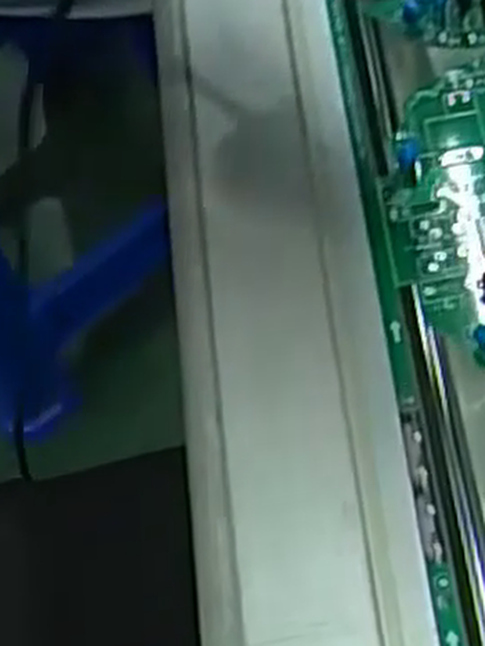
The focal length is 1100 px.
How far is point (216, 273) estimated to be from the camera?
10.72 inches

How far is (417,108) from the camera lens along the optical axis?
296mm

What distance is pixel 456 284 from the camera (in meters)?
0.267

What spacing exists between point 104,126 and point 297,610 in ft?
4.239

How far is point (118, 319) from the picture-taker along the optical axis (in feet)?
3.397

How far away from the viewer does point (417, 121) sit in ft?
0.963

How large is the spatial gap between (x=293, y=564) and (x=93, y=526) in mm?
207

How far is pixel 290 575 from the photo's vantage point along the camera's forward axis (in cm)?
22.9

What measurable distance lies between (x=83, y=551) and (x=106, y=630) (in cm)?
3.1

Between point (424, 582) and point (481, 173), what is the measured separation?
0.363 feet

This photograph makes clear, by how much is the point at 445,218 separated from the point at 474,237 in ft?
0.036

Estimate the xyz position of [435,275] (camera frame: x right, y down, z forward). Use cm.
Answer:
(4.8, -1.2, 27.1)

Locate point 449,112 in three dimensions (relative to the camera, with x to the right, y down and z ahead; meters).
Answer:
(0.055, -0.056, 0.295)

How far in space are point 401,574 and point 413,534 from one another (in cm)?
1.1

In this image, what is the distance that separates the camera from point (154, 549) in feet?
1.374

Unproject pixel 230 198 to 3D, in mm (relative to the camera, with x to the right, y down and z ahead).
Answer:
(-3, -31, 284)

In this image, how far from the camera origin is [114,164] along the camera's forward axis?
4.995ft

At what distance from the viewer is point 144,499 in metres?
0.422
